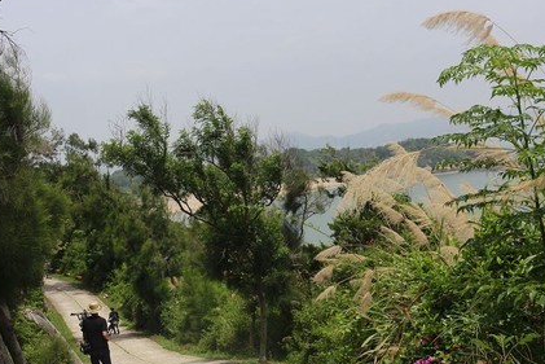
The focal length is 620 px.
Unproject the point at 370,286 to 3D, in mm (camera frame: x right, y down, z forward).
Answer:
(950, 1013, 5906)

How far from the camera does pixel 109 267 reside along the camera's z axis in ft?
141

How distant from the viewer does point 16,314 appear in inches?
519

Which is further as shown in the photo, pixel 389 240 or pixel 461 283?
pixel 389 240

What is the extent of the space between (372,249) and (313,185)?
11569 mm

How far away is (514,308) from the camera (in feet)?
13.2

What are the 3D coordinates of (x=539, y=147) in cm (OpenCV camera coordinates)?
(165, -22, 380)

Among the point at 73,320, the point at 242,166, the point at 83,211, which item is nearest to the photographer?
the point at 242,166

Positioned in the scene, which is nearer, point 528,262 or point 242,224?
point 528,262

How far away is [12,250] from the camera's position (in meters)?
10.6

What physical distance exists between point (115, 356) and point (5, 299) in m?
10.0

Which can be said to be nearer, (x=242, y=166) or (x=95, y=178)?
(x=242, y=166)

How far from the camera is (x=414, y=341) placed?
4.93 metres

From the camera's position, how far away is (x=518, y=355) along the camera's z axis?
3994 millimetres

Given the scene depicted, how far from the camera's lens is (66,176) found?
46.0m

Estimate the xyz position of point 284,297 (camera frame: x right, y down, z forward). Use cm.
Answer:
(30, 295, 1570)

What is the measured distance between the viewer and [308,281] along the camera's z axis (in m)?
16.3

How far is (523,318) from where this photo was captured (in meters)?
4.05

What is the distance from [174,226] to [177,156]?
63.4 feet

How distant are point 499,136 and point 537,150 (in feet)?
1.55

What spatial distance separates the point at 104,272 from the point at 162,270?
13828 millimetres

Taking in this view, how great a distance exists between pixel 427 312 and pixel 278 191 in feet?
36.2

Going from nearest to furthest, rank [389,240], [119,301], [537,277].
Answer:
[537,277] → [389,240] → [119,301]
